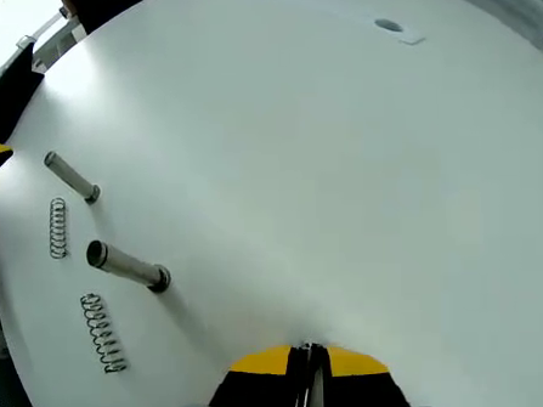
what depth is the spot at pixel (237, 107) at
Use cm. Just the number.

19.4

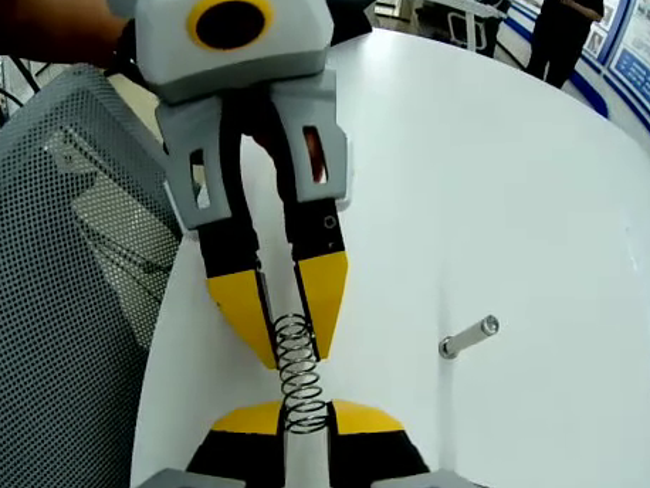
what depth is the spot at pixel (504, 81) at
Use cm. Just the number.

46.5

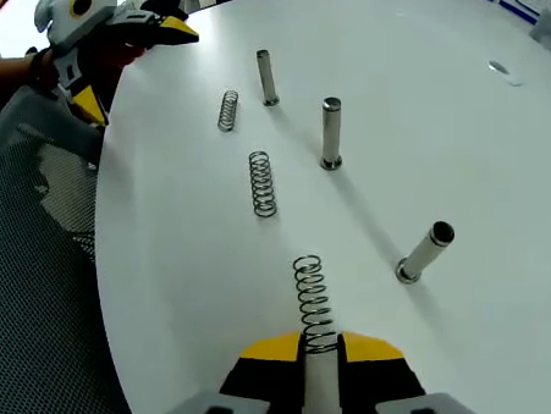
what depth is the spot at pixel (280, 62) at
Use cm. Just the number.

29.3

